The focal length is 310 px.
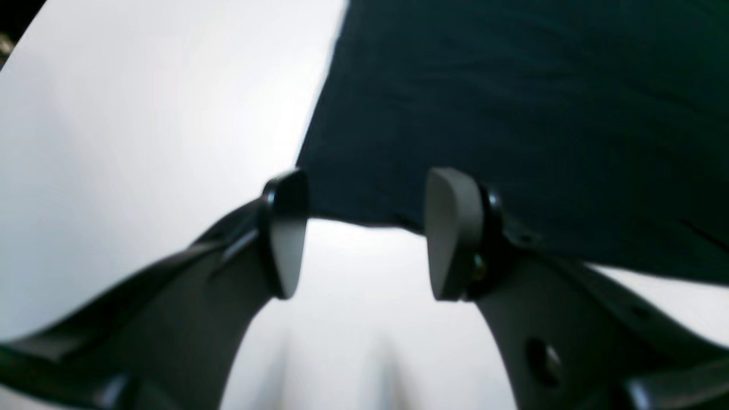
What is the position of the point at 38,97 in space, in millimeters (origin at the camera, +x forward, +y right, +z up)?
(220, -243, 81)

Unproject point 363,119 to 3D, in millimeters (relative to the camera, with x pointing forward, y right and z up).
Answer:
(235, -6, 67)

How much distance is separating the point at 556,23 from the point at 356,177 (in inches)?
10.00

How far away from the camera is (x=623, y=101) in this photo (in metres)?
0.260

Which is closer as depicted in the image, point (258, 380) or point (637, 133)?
point (258, 380)

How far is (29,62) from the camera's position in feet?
0.760

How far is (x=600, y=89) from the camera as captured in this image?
263 mm

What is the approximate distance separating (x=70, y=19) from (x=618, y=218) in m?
0.457

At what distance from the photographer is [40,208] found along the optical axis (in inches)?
7.53

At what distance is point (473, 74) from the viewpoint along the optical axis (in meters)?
0.260

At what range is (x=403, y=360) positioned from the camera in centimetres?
17.5

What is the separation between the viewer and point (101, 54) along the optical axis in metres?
0.238

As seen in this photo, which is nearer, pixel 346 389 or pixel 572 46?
pixel 346 389

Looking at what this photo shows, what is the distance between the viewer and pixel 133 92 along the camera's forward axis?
0.746ft

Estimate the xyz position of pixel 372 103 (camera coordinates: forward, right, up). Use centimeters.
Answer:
(24.1, 0.2, 8.1)

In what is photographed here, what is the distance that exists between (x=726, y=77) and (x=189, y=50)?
1.571ft

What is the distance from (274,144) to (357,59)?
0.342 feet

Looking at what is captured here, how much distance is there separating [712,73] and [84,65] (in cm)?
54.2

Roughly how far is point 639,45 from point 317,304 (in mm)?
372

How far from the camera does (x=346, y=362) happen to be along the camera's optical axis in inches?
6.77
